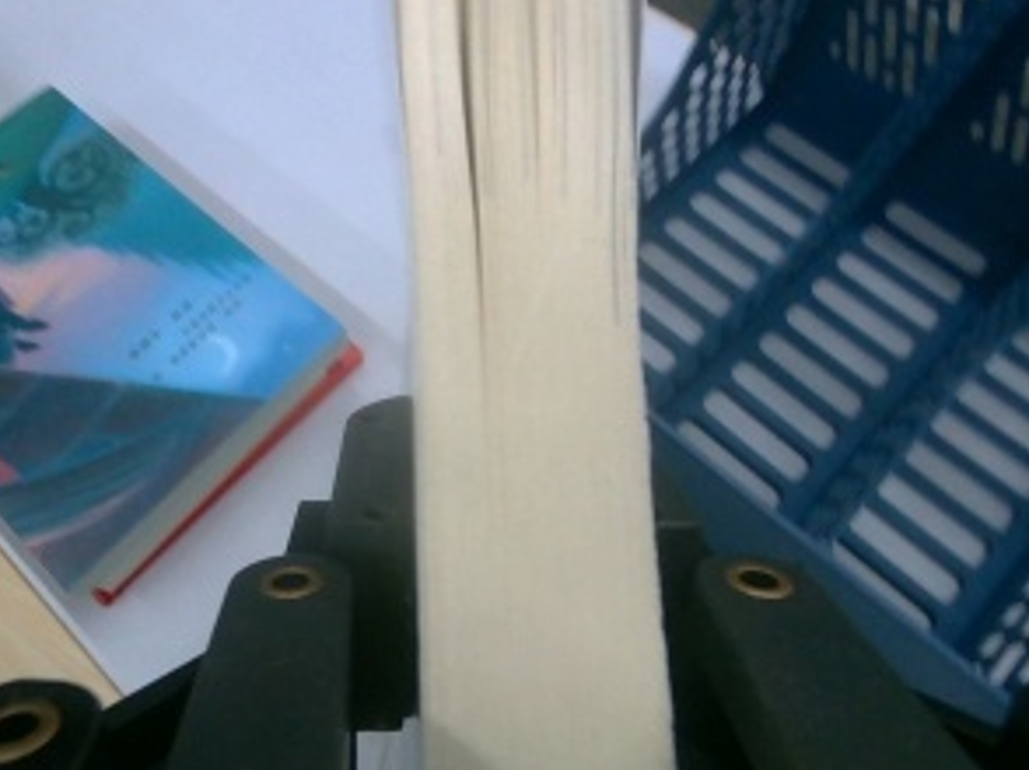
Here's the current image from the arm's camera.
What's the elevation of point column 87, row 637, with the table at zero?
About 15 mm
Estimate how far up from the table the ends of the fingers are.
About 263 mm
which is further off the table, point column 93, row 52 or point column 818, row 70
Point column 818, row 70
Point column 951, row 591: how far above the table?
About 0 mm
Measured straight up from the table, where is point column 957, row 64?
About 68 mm
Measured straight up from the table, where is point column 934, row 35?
About 71 mm
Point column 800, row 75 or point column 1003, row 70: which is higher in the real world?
Point column 1003, row 70
